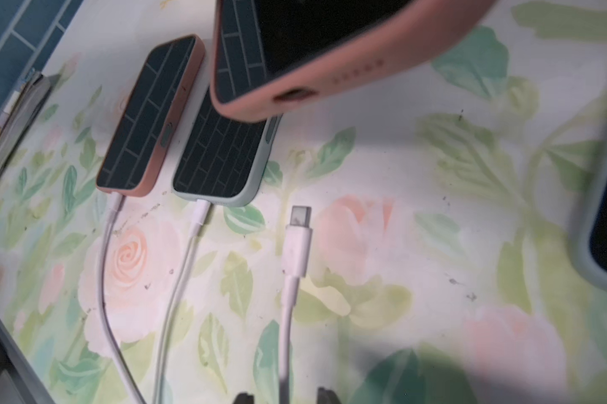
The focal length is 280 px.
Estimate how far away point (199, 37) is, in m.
0.261
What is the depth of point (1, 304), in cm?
29.4
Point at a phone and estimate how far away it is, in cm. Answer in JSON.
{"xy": [135, 155], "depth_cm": 24.4}
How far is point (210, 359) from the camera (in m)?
0.163
